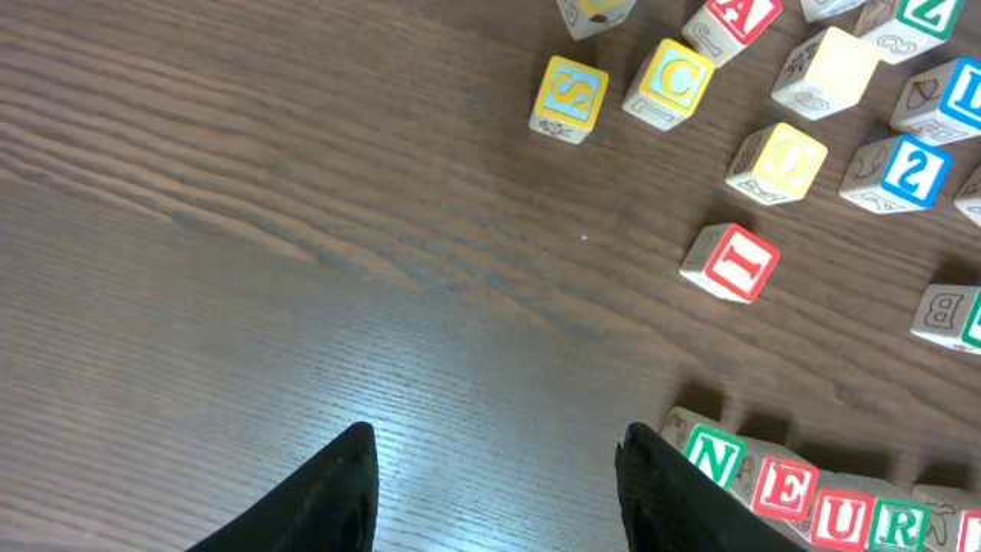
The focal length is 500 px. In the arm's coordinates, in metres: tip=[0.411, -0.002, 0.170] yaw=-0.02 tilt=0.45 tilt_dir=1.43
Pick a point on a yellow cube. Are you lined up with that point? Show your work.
Yellow cube: pixel (782, 155)
Going straight down, the gripper lands at: (471, 334)
Gap right in the picture ≈ 0.152 m
Gap up in the picture ≈ 0.094 m
Picture right, in the arm's axes = (cos(yaw), sin(yaw)) = (cos(-0.02), sin(-0.02)) = (1.000, -0.020)
Picture up, in the arm's axes = (-sin(yaw), cos(yaw)) = (0.020, 1.000)
Move = gap right × picture right + gap up × picture up = 0.152 × (1.000, -0.020) + 0.094 × (0.020, 1.000) = (0.154, 0.091) m
Goal = tip + move = (0.411, -0.002) + (0.154, 0.091) = (0.565, 0.089) m
Length of the move = √(0.154² + 0.091²) = 0.179 m
Lined up (within 0.02 m)? 0.179 ≥ 0.02, so no
